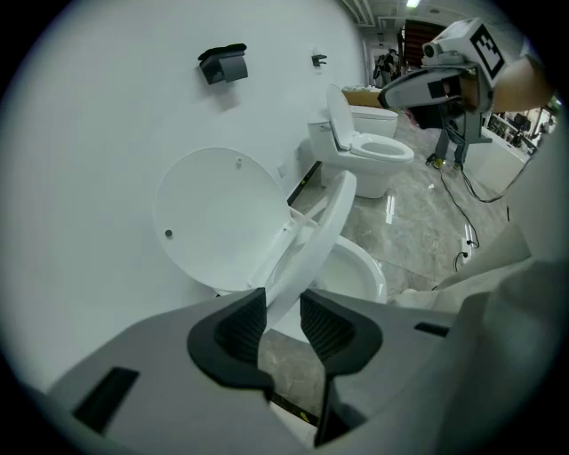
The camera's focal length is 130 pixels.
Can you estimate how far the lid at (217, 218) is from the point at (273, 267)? Approx. 24.4 cm.
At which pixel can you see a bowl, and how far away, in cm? (360, 267), 41.5 cm
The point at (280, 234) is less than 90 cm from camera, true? Yep.
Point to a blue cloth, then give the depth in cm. This image doesn't seem to have a blue cloth in it.
